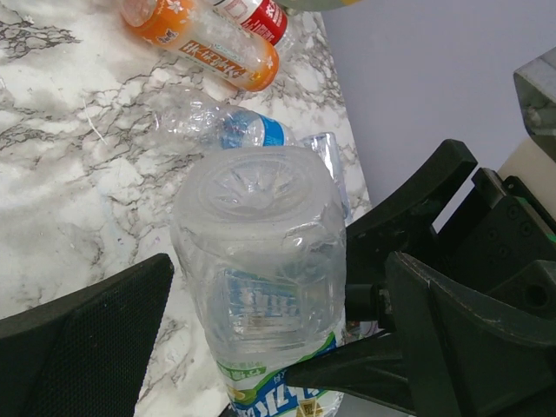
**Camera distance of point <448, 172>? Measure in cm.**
About 18.6 centimeters.

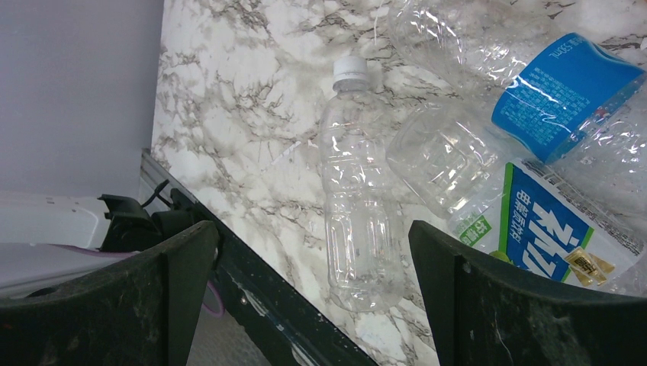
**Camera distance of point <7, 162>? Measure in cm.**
About 60.8 centimeters.

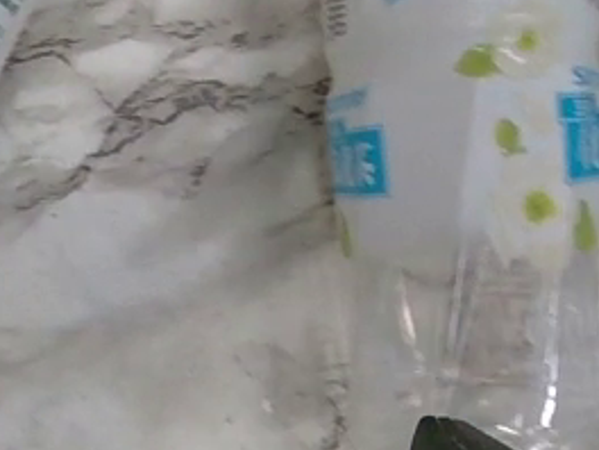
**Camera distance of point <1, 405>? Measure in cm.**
About 24.8 centimeters.

